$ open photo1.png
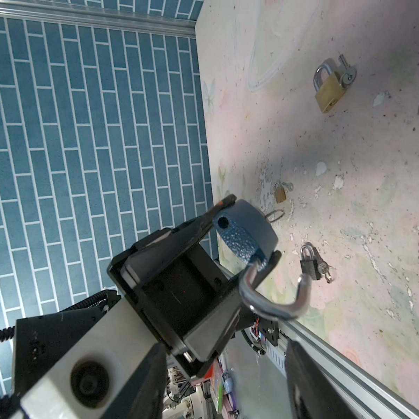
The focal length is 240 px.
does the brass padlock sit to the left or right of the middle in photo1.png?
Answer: Right.
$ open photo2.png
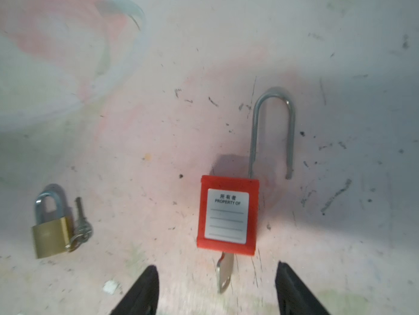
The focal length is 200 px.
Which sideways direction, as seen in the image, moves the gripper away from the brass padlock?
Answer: Right.
